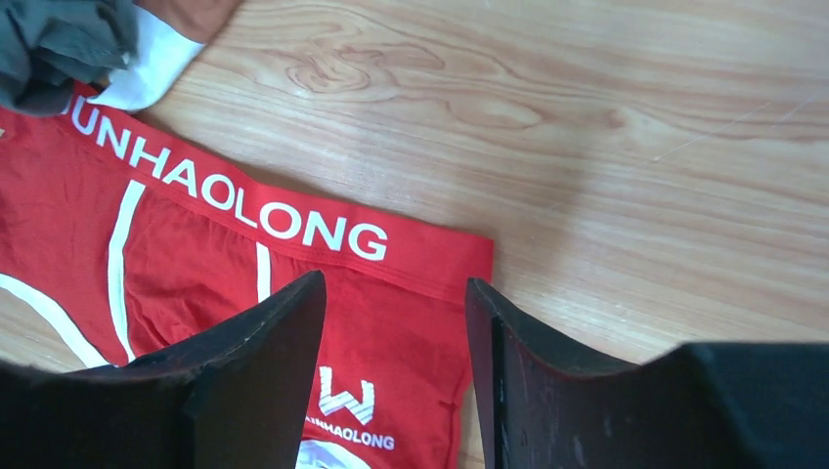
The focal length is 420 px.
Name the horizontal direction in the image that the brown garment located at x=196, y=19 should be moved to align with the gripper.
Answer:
Right.
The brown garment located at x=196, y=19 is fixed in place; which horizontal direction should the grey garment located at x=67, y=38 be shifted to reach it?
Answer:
Right.
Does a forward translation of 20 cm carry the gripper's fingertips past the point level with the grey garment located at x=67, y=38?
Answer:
Yes.
